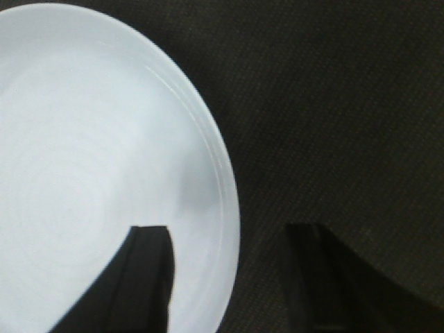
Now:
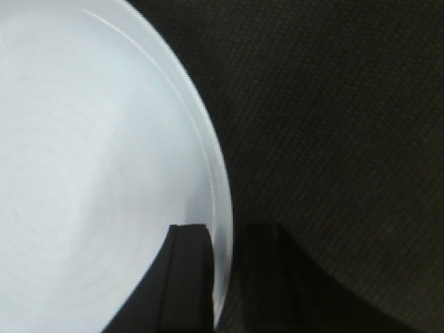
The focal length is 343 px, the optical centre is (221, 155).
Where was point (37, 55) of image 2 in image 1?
[76, 85]
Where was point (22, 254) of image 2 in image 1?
[50, 257]
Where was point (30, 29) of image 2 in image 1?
[73, 65]
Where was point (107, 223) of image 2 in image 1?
[128, 228]
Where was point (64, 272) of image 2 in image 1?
[88, 273]
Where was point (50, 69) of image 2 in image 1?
[87, 97]
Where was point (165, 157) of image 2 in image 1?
[183, 170]
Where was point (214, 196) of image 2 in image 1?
[224, 202]
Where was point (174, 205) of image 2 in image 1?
[188, 211]
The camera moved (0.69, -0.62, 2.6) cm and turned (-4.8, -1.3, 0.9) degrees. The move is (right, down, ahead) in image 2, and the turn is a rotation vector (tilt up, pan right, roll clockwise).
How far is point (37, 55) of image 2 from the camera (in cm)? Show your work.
In image 1: (76, 85)
Lens distortion: small
With the camera's turn undone = (76, 85) rotated by (4.8, 1.3, -0.9) degrees = (81, 58)
Parallax in x = 81 − 37 = 44 px
Pixels from centre = 81 − 221 = -140 px
Depth = (focal length × move right − pixels from centre × move ahead) / parallax = (343 × 0.69 − (-140) × 2.6) / 44 = (236.67 − (-364)) / 44 = 600.67 / 44 = 13.7 cm
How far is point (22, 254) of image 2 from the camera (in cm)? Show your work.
In image 1: (50, 257)
Lens distortion: small
With the camera's turn undone = (50, 257) rotated by (4.8, 1.3, -0.9) degrees = (64, 228)
Parallax in x = 64 − 22 = 42 px
Pixels from centre = 64 − 221 = -157 px
Depth = (focal length × move right − pixels from centre × move ahead) / parallax = (343 × 0.69 − (-157) × 2.6) / 42 = (236.67 − (-408.2)) / 42 = 644.87 / 42 = 15.4 cm
